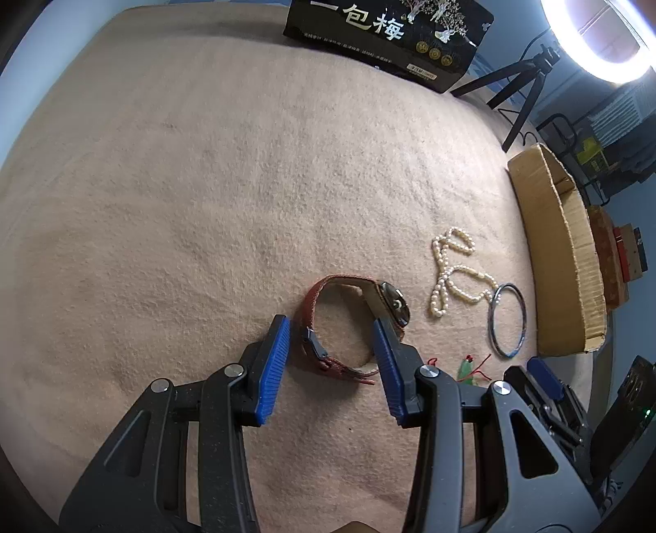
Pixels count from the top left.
Tell me the distance from the camera to the watch located at (356, 323). A rough figure will do. ~143 mm
I'd like the distance from the camera to the surface at (224, 288). A rough figure will do. ~125 mm
Please tell me the depth of the surface at (373, 249) as seen from the camera. A rough figure will do. ~160 mm
As seen in the photo, which lies farther from the camera: the surface at (411, 154) or the surface at (514, 380)? The surface at (411, 154)
please estimate depth for the surface at (498, 292)
A rough figure will do. ~185 mm
How far is the surface at (512, 373) from where the picture was taken? A rough figure will do. ~139 mm
